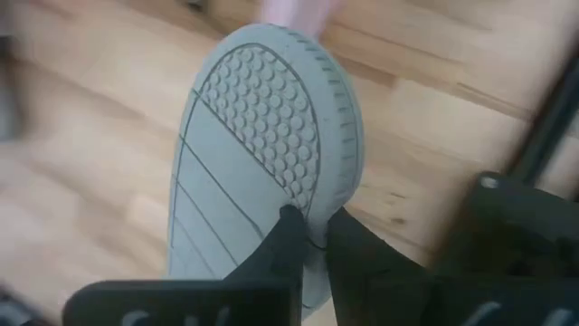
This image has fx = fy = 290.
From where this photo was taken, how far away is the spot at (45, 204) in centimetres? Digits only.
41.9
Given the spot at (495, 272) and the spot at (378, 55), return the one farther from the camera.
spot at (378, 55)
Find the depth of the spot at (125, 142). Use centimetres. Digits only.
37.1
Estimate the distance from the camera to the spot at (412, 36). Use centimetres. Digits only.
26.9
The spot at (159, 205) closer than the spot at (261, 107)? Return a boolean.
false
need distance the spot at (125, 142) to the spot at (261, 107)
Use centimetres. Digits only.
32.6
Can you estimate how far the spot at (412, 36) is from the spot at (159, 205) in centimetres? Digits only.
33.7
